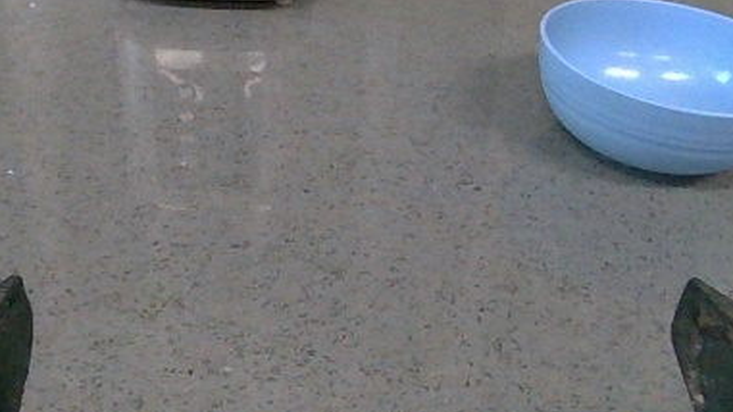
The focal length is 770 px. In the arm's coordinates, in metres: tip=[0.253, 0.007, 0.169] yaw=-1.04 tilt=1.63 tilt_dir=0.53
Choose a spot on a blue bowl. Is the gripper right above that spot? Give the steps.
Blue bowl: at (651, 76)
Spot straight below the gripper: below the picture
Gap right in the picture ≈ 0.213 m
Gap up in the picture ≈ 0.325 m
Picture right, in the arm's axes = (cos(yaw), sin(yaw)) = (cos(-1.04), sin(-1.04)) = (0.506, -0.862)
Picture up, in the arm's axes = (-sin(yaw), cos(yaw)) = (0.862, 0.506)
Move = gap right * picture right + gap up * picture up = 0.213 * (0.506, -0.862) + 0.325 * (0.862, 0.506) = (0.388, -0.019) m
New position = tip + move = (0.253, 0.007) + (0.388, -0.019) = (0.641, -0.012) m
Length of the move = sqrt(0.388^2 + (-0.019)^2) = 0.388 m
Lined up (within 0.02 m)? 0.388 >= 0.02, so no
